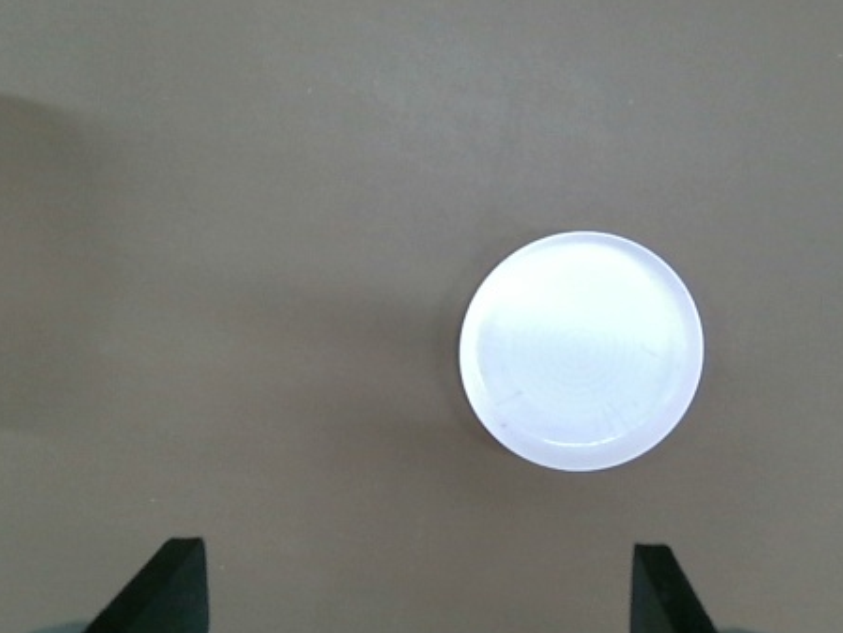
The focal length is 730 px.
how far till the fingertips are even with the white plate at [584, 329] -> approx. 40 centimeters
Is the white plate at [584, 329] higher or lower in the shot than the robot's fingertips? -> higher
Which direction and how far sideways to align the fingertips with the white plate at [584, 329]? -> 10 centimeters to the right
